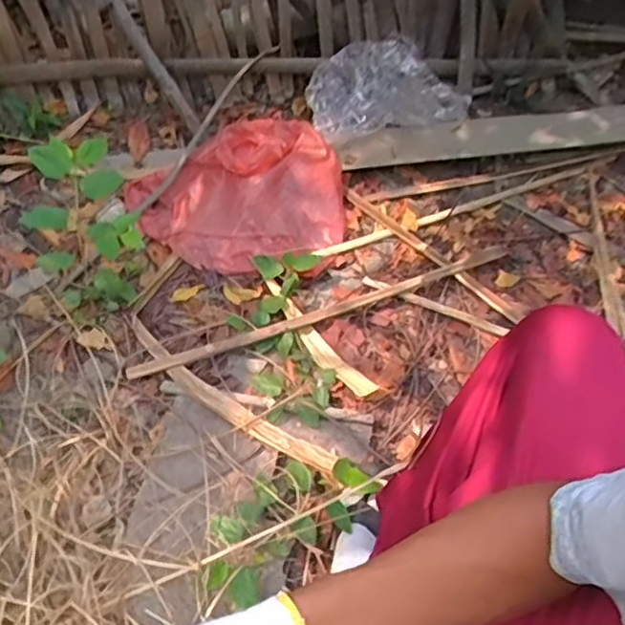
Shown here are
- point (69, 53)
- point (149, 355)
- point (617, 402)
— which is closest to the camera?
point (617, 402)

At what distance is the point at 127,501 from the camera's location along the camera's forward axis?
0.842m

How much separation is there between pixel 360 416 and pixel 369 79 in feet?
2.306

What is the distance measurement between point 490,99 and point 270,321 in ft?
2.612

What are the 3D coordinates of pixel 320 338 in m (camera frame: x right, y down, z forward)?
(0.013, 0.043, 1.051)

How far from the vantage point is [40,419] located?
0.922m

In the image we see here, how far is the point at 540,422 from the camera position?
593 mm

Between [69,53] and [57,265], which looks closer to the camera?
[57,265]

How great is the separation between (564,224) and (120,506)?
944 millimetres

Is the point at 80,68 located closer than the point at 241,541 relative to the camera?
No

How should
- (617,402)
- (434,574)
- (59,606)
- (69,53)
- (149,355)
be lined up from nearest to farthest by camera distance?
(434,574) < (617,402) < (59,606) < (149,355) < (69,53)

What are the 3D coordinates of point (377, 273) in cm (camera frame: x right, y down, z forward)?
(11.7, -7.0, 117.1)

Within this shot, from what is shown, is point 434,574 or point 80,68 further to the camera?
point 80,68

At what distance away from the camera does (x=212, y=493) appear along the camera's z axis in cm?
84.3

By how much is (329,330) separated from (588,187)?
2.257 feet

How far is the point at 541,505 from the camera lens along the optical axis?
453 mm

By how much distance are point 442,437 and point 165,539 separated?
14.76 inches

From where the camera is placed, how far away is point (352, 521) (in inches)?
32.51

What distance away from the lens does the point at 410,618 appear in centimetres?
42.8

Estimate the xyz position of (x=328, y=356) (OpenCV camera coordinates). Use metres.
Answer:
(0.025, 0.071, 1.029)

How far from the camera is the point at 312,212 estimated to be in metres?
1.202

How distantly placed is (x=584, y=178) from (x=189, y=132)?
832mm

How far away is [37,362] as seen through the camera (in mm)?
1008
